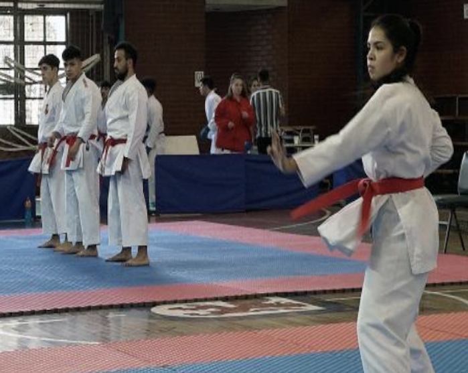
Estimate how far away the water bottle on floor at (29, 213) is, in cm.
1323.4
